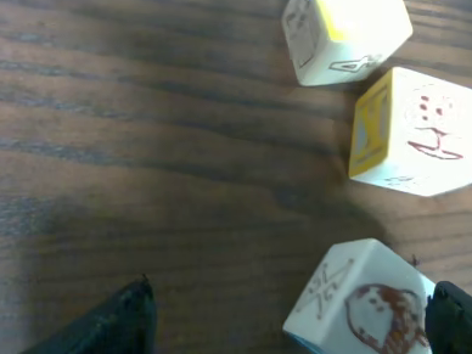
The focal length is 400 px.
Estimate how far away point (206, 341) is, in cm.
11.3
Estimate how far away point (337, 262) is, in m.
0.115
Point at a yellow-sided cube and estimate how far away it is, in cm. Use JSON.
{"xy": [417, 130], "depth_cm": 11.9}
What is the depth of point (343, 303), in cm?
9.7
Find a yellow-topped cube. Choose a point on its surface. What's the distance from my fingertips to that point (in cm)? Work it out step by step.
Where the fingertips would meet: at (288, 302), depth: about 9.5 cm
Yellow-topped cube: at (344, 16), depth: about 12.2 cm
Ahead = object depth - fingertip depth = 12.2 - 9.5 = 2.7 cm
Right of the fingertips: about 1.7 cm
Down from the fingertips: about -7.9 cm
Distance = sqrt(ahead^2 + right^2 + down^2) = sqrt(2.7^2 + 1.7^2 + (-7.9)^2) = 8.5 cm
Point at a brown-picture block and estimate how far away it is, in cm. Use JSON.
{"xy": [369, 309], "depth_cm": 9.9}
